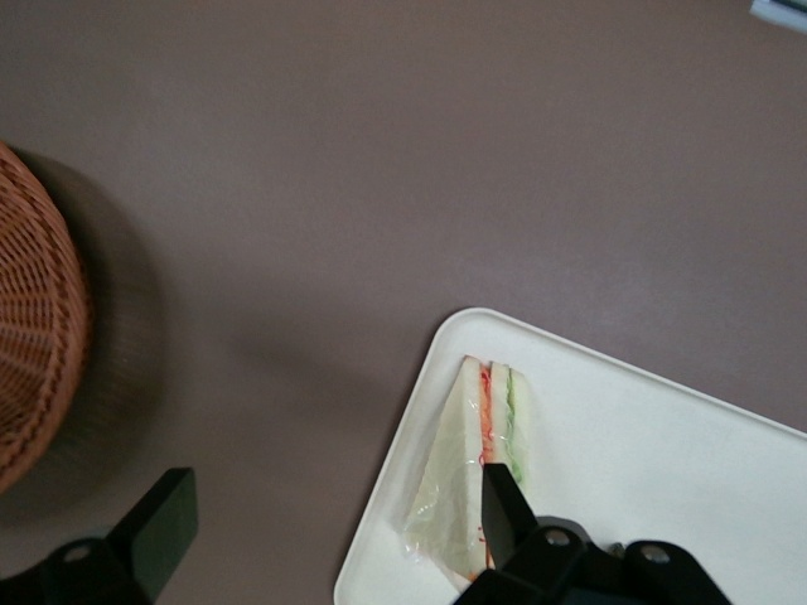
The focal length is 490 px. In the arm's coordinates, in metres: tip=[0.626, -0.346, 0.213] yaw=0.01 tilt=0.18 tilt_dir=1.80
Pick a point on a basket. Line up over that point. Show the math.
Basket: pixel (43, 289)
Going straight down, the gripper lands at: (400, 381)
Gap right in the picture ≈ -0.268 m
Gap up in the picture ≈ 0.072 m
Picture right, in the arm's axes = (cos(yaw), sin(yaw)) = (cos(0.01), sin(0.01)) = (1.000, 0.010)
Picture up, in the arm's axes = (-sin(yaw), cos(yaw)) = (-0.010, 1.000)
Move = gap right × picture right + gap up × picture up = -0.268 × (1.000, 0.010) + 0.072 × (-0.010, 1.000) = (-0.269, 0.069) m
New position = tip + move = (0.626, -0.346) + (-0.269, 0.069) = (0.357, -0.277) m
Length of the move = √((-0.269)² + 0.069²) = 0.278 m
Lined up before the move (within 0.02 m)? 0.278 ≥ 0.02, so no
